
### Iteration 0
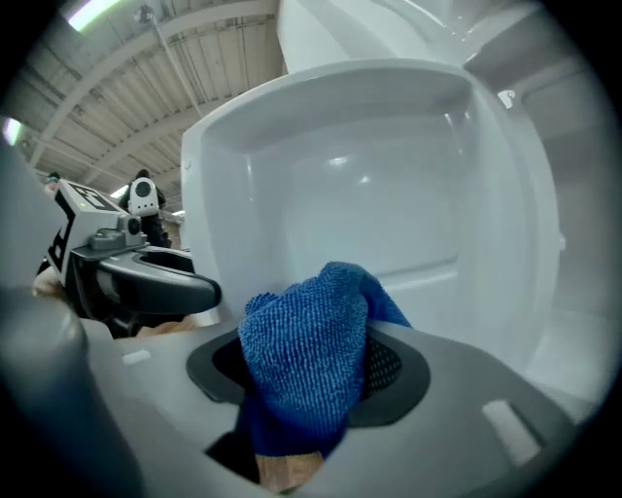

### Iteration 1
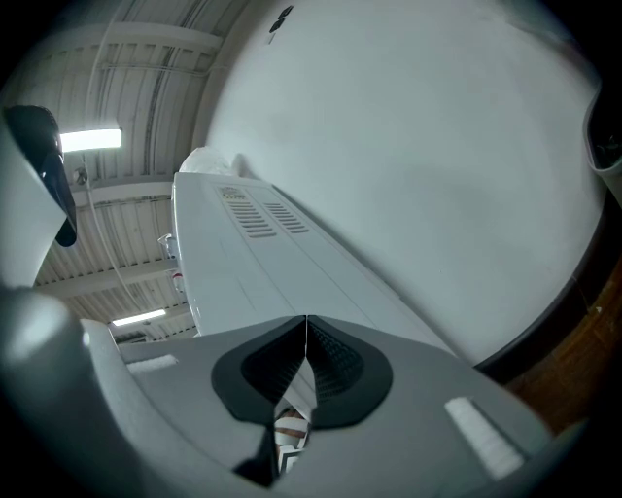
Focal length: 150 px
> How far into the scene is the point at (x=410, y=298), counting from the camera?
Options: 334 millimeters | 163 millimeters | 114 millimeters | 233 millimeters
233 millimeters
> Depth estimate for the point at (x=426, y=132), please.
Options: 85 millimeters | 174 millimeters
174 millimeters
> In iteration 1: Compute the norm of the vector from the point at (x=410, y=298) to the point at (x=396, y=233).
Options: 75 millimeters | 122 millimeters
122 millimeters
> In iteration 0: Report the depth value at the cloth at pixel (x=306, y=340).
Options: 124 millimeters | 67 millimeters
67 millimeters
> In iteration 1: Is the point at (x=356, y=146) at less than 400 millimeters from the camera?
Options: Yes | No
Yes
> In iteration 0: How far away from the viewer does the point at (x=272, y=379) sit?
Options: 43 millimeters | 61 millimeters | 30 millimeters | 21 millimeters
61 millimeters
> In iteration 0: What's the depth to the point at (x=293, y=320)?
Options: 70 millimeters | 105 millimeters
70 millimeters
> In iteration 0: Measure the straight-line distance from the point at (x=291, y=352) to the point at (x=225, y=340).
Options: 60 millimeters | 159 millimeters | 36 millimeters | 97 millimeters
36 millimeters
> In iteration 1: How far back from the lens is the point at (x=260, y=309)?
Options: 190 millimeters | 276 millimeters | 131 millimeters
131 millimeters
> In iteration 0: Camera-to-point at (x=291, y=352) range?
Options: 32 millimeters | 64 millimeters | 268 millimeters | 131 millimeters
64 millimeters
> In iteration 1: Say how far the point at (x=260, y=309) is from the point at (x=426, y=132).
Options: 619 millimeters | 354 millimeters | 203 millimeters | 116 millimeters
354 millimeters
